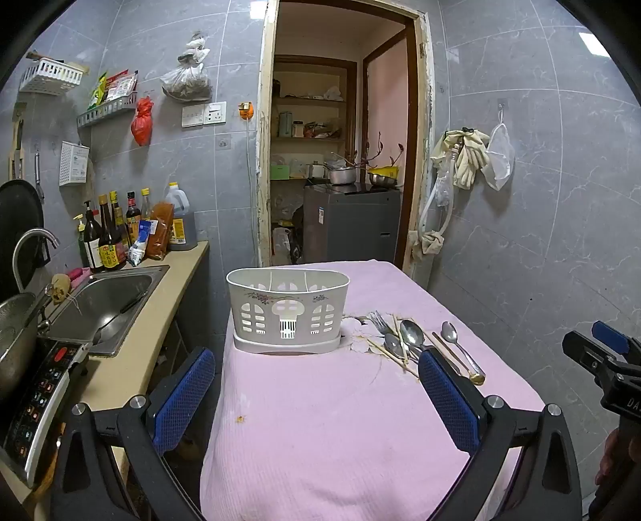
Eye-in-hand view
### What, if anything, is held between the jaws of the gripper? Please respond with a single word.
Nothing

### Guess how far the spot at [419, 259] is from the lens. (Unit: cm) Tell me briefly.
Approximately 110.2 centimetres.

### I need to know: is the spot at [380, 205] nearer the camera than the spot at [319, 336] is?
No.

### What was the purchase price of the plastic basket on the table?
The photo cannot show that.

### Who is nearer to the camera, the steel sink at [108, 305] or the spot at [263, 111]? Tell me briefly.
Closer: the steel sink at [108, 305]

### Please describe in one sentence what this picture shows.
The picture shows a grey-tiled kitchen with a pink-covered table holding a plastic basket and loose cutlery, a counter with a sink and bottles on the left, an open doorway leading to another room, and black gripper jaws with blue pads in the foreground.

